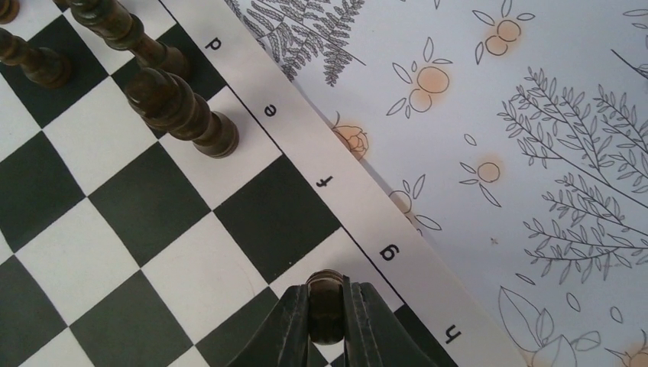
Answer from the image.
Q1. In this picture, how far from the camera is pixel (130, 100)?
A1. Around 8.1 cm

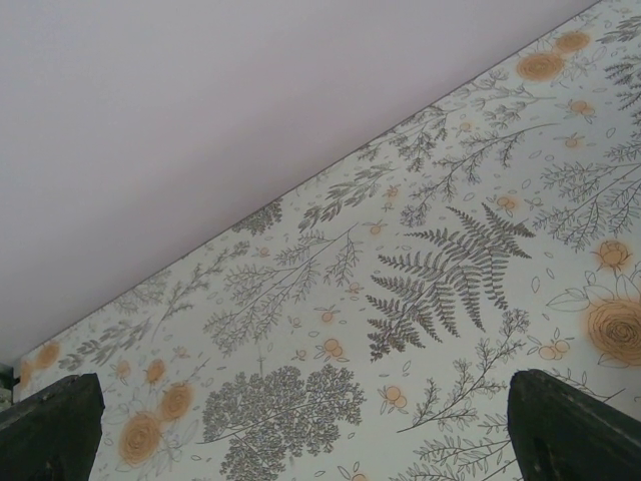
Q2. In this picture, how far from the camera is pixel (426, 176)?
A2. Around 40.0 cm

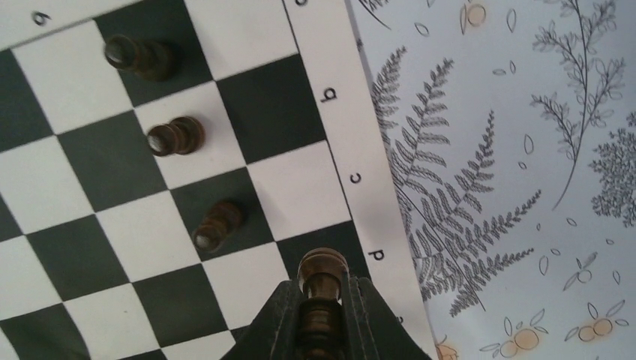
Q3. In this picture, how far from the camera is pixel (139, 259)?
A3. Around 15.1 cm

